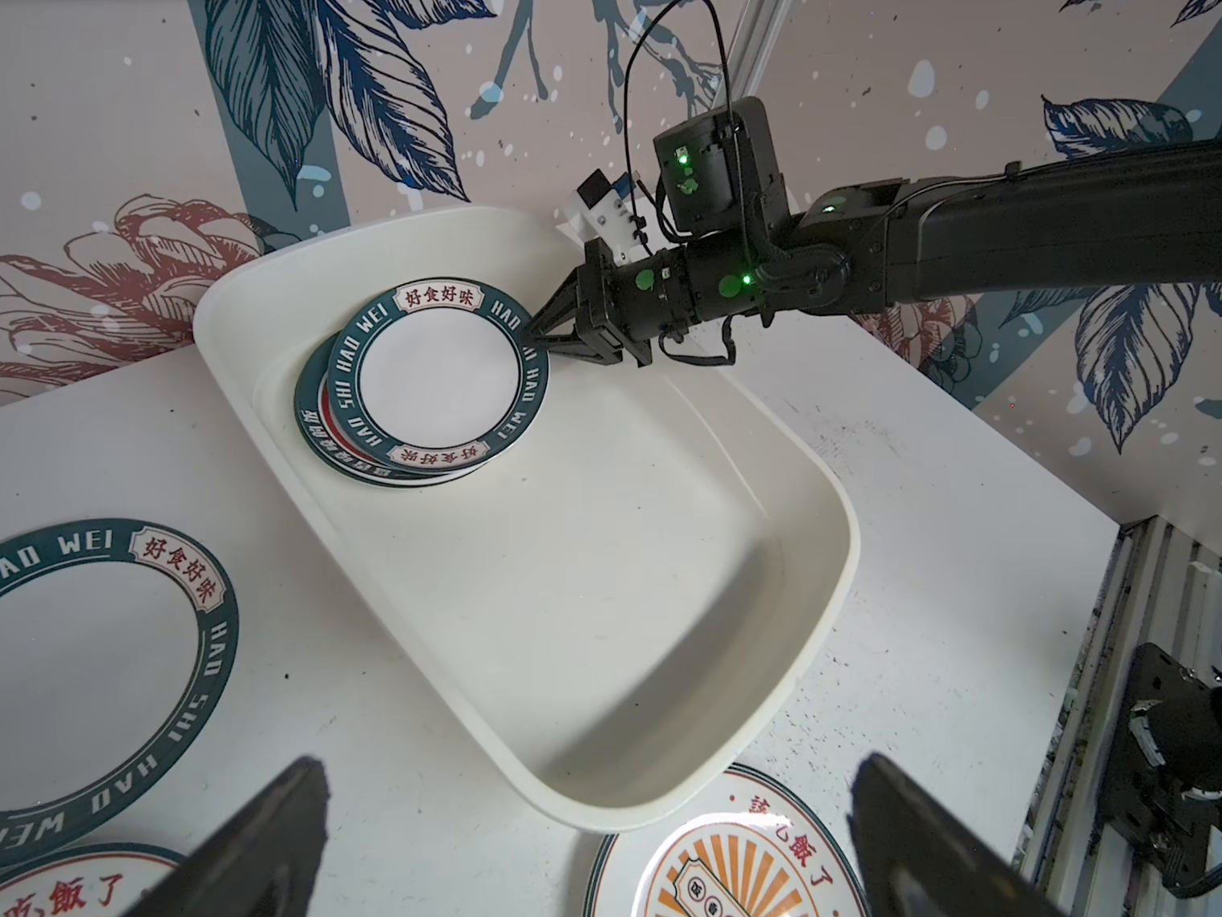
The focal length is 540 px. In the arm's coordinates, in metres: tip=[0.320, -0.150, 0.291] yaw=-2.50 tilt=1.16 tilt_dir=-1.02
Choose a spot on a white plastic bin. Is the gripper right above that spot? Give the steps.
White plastic bin: pixel (609, 590)
Where the gripper would land: (486, 894)
Offset right in the picture ≈ 0.077 m
Offset up in the picture ≈ 0.178 m
Picture right, in the arm's axes = (cos(yaw), sin(yaw)) = (cos(-2.50), sin(-2.50)) = (-0.801, -0.598)
Picture up, in the arm's axes = (-sin(yaw), cos(yaw)) = (0.598, -0.801)
Move = offset right · picture right + offset up · picture up = 0.077 · (-0.801, -0.598) + 0.178 · (0.598, -0.801) = (0.045, -0.189) m
New position = tip + move = (0.320, -0.150) + (0.045, -0.189) = (0.365, -0.339) m
Length of the move = √(0.045² + (-0.189)²) = 0.194 m
Lined up (within 0.02 m)? 0.194 ≥ 0.02, so no
